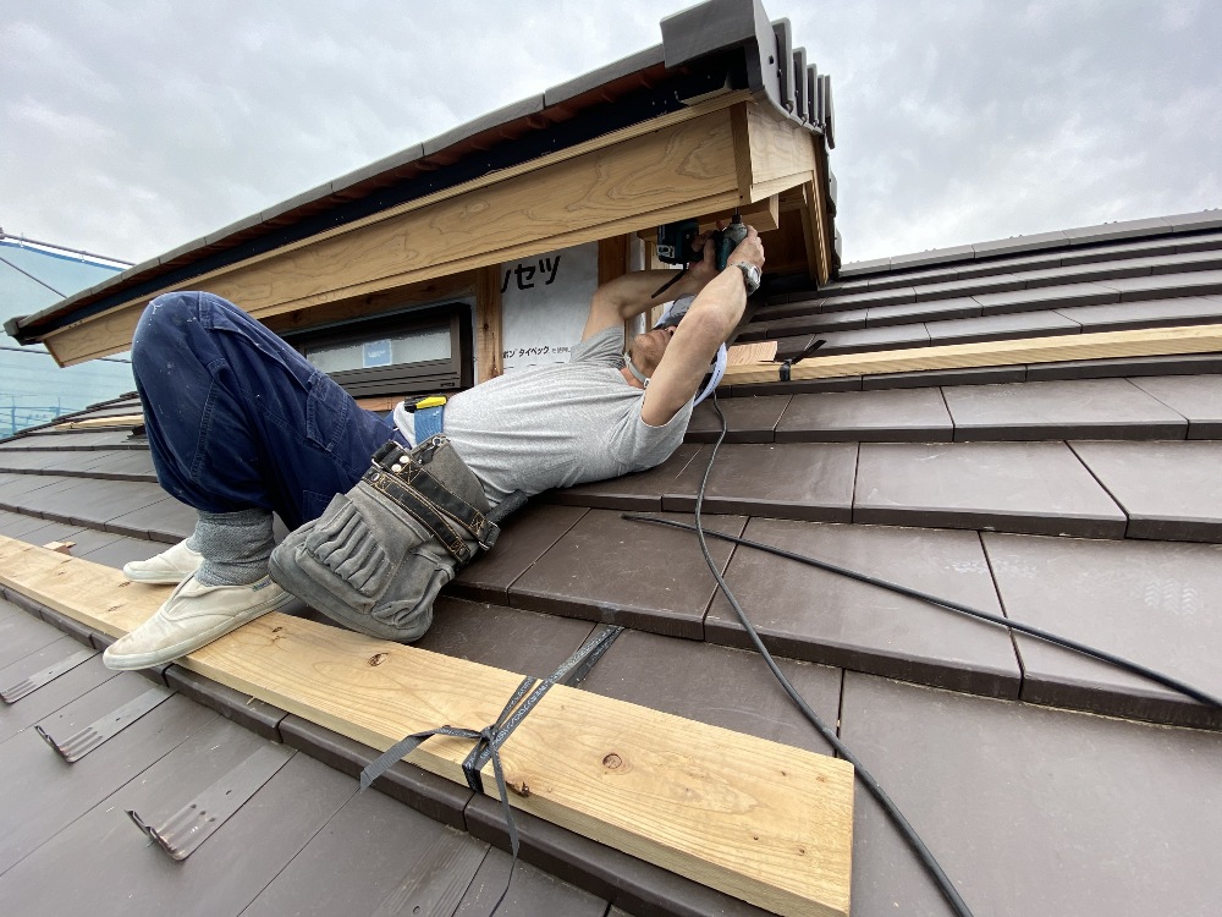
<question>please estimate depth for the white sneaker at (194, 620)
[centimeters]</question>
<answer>Roughly 78.7 centimeters.</answer>
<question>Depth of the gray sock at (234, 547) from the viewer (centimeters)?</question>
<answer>Roughly 85.1 centimeters.</answer>
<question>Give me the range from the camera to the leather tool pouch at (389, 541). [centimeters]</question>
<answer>Roughly 74.5 centimeters.</answer>
